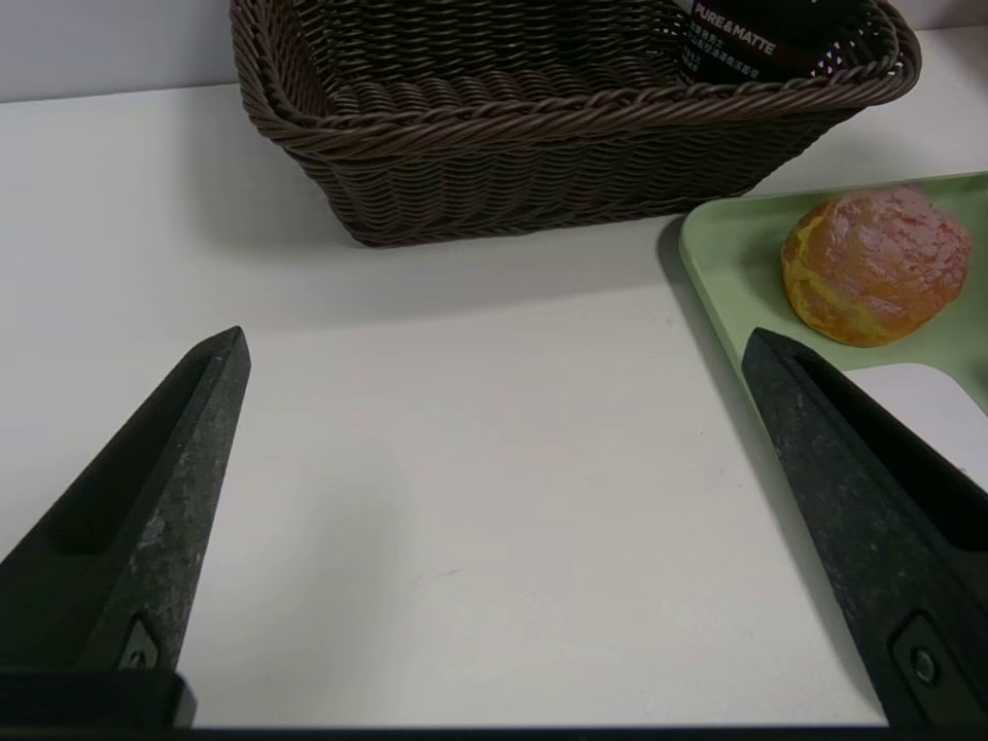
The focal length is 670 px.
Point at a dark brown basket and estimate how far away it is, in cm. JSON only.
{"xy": [545, 135], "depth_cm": 25.8}
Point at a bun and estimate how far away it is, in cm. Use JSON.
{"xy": [875, 261], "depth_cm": 28.4}
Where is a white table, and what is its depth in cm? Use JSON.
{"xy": [422, 494], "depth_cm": 27.5}
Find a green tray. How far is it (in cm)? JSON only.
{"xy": [715, 269], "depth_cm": 34.0}
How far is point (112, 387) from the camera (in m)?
0.303
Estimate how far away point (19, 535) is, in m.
0.265
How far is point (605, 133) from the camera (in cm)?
26.5
